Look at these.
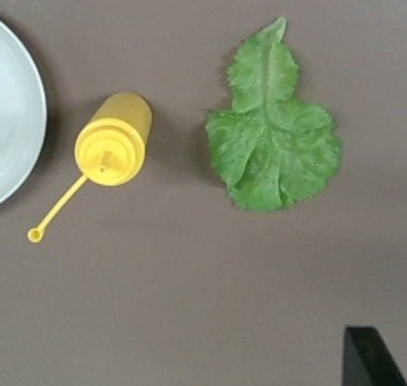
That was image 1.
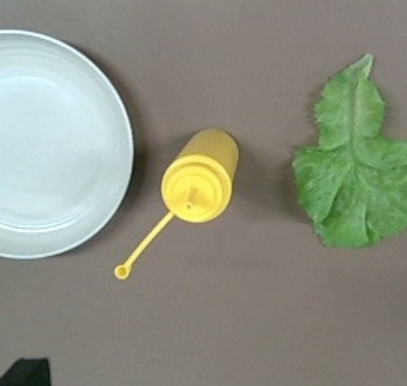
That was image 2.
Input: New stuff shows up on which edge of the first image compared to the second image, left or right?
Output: right
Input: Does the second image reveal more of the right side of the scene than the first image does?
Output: no
